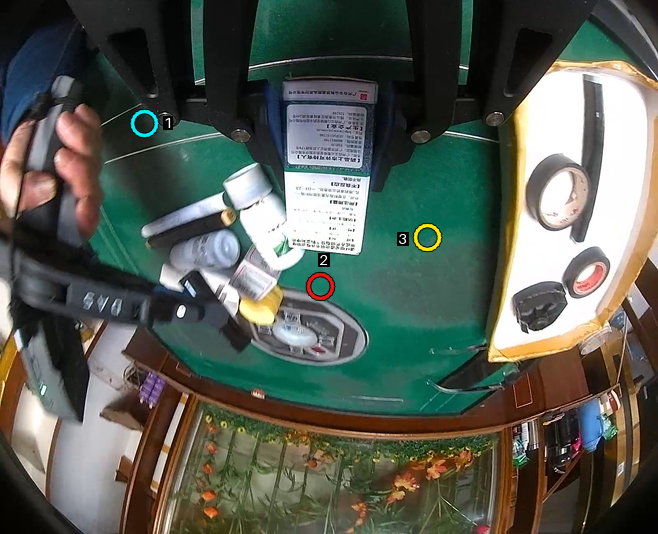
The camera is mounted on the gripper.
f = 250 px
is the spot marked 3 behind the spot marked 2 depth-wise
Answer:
no
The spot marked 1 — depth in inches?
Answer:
6.1 inches
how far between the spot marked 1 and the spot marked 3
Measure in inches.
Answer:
10.5 inches
